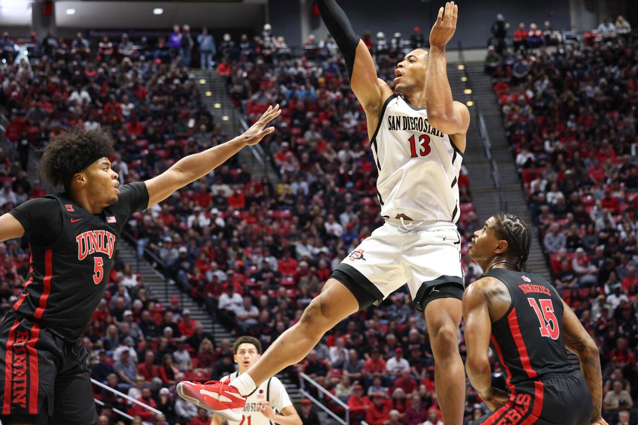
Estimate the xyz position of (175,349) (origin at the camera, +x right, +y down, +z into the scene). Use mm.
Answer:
(-2540, 2425, 16719)

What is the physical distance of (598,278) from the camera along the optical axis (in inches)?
773

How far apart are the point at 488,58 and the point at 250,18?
1080cm

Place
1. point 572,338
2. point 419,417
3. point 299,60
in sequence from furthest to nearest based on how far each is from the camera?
1. point 299,60
2. point 419,417
3. point 572,338

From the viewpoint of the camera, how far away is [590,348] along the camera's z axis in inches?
202

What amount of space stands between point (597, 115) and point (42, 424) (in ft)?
72.6

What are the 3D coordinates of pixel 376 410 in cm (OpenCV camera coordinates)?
(98, 338, 1621)

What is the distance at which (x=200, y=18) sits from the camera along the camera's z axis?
35768mm

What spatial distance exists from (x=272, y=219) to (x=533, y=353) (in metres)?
17.0

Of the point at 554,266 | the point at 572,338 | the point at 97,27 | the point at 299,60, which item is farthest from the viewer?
the point at 97,27

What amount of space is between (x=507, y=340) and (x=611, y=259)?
15.7 m

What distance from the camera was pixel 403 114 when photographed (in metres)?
5.90

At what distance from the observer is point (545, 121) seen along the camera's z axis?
2531 cm

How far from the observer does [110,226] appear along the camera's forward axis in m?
5.53

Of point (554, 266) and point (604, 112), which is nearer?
point (554, 266)

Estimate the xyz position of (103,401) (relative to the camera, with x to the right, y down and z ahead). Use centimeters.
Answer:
(-338, 297, 1493)

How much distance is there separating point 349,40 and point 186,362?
36.8 ft

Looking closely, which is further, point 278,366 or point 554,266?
point 554,266

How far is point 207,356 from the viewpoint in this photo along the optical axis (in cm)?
1656

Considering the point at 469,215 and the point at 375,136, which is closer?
the point at 375,136

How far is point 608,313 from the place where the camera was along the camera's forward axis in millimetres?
18412

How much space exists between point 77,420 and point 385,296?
1909 millimetres

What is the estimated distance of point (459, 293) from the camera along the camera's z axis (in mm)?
5532
